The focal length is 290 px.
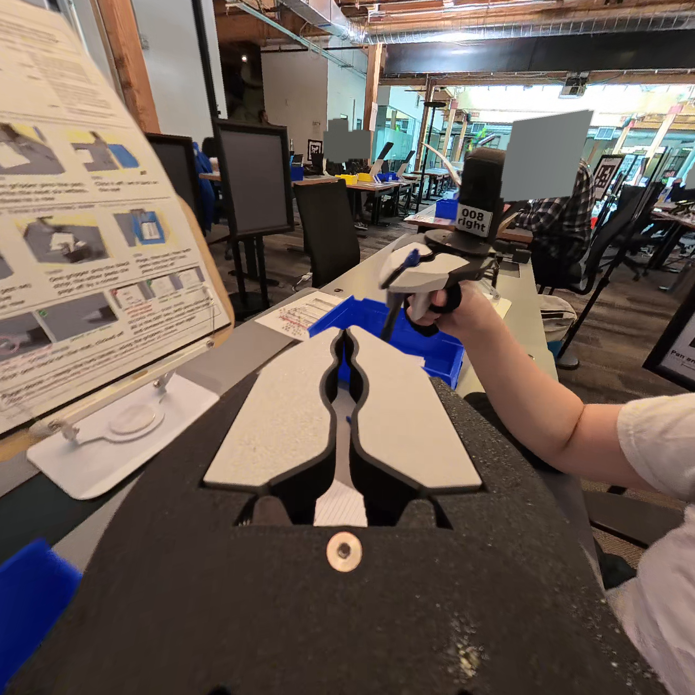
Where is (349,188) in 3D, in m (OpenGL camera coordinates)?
(0.029, 2.340, -4.299)

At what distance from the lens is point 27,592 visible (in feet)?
0.799

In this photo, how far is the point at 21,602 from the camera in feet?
0.792

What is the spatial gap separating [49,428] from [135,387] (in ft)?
0.262

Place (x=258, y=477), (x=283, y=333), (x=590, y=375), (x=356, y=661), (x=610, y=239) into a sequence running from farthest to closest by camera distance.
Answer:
1. (x=590, y=375)
2. (x=610, y=239)
3. (x=283, y=333)
4. (x=258, y=477)
5. (x=356, y=661)

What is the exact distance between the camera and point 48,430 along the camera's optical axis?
29.3 cm

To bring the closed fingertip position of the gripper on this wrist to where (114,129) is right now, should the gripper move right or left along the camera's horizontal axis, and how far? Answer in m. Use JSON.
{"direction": "left", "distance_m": 0.290}

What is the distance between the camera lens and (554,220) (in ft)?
5.817

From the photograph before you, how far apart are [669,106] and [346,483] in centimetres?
795.4

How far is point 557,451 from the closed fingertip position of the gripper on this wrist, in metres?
0.406

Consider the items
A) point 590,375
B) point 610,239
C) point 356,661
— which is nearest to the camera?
point 356,661

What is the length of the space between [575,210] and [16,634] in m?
2.495

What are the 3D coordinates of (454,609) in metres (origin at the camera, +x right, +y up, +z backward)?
(0.016, -0.039, -0.043)

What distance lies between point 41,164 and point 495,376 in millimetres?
568

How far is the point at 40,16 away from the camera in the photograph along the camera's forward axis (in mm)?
339

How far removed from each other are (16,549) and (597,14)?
6665 millimetres

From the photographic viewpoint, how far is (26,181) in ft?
0.963

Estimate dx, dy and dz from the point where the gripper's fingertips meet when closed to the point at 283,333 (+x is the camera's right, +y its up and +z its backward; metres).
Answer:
(-0.163, 0.029, -0.602)

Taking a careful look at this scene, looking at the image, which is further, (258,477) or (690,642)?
(690,642)

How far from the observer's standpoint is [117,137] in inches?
14.34

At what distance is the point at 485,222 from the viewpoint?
0.305 meters

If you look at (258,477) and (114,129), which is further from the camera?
(114,129)

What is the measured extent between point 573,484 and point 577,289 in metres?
2.041

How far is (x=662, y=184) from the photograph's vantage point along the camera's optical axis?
143.5cm

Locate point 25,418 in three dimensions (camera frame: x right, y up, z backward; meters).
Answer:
(-0.317, -0.070, -0.287)

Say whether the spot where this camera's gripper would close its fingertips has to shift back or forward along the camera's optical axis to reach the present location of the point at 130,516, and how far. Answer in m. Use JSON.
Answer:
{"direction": "back", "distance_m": 0.087}

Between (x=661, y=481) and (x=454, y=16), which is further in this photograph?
(x=454, y=16)
